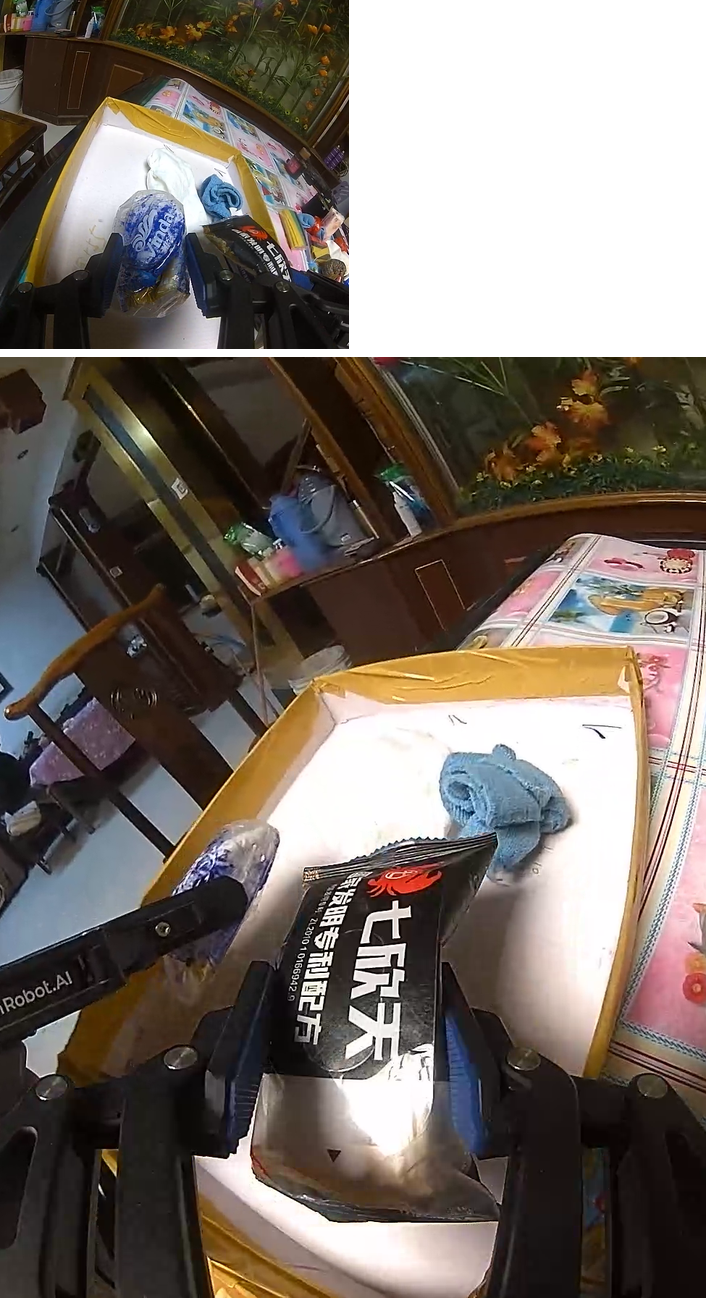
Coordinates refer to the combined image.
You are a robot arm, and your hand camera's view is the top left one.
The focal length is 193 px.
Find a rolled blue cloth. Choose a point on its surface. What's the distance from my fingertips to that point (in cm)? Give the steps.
Where the fingertips would meet: at (154, 237), depth ≈ 13.1 cm
Rolled blue cloth: at (221, 196), depth ≈ 21.0 cm
Ahead = object depth − fingertip depth = 21.0 − 13.1 = 7.9 cm
Right of the fingertips ≈ 7.6 cm
Down from the fingertips ≈ -2.4 cm
Total distance = √(ahead² + right² + down²) = √(7.9² + 7.6² + (-2.4)²) = 11.2 cm
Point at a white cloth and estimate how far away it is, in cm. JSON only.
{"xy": [171, 174], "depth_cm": 20.9}
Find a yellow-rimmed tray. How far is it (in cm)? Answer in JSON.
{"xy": [171, 122], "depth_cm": 27.0}
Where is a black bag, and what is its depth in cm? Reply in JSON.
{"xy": [252, 250], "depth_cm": 12.9}
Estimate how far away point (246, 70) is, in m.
1.082
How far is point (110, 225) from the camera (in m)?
0.169
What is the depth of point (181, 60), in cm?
110.7
